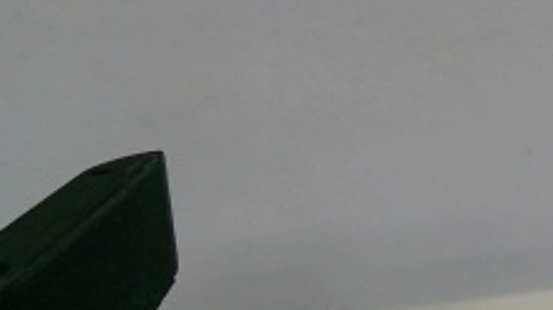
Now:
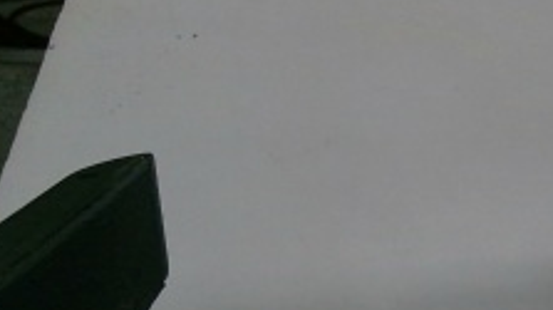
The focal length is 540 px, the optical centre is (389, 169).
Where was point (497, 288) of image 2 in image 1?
[398, 239]
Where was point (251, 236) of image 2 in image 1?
hidden
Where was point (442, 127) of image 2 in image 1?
[340, 68]
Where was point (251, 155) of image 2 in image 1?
[117, 122]
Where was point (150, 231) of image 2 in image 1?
on the gripper
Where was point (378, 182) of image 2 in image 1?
[264, 136]
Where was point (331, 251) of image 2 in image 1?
[207, 220]
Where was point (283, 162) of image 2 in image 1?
[155, 126]
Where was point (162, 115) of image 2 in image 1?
[11, 88]
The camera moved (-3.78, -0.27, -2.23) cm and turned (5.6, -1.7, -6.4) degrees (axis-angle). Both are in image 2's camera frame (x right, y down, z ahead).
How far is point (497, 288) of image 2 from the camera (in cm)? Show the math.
In image 1: (398, 239)
Lens distortion: small
Without the rotation = (398, 239) rotated by (-5.6, 1.7, 6.4) degrees = (403, 295)
Shift in x = 403 − 497 = -94 px
Pixels from centre = 403 − 389 = 14 px
Depth = (focal length × move right − pixels from centre × move ahead) ÷ shift = (540 × (-3.78) − 14 × (-2.23)) ÷ (-94) = (-2041.2 − (-31.22)) ÷ (-94) = -2009.98 ÷ (-94) = 21.4 cm
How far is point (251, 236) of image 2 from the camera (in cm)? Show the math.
In image 1: hidden, so can't triangulate
Depth ≈ 20.6 cm
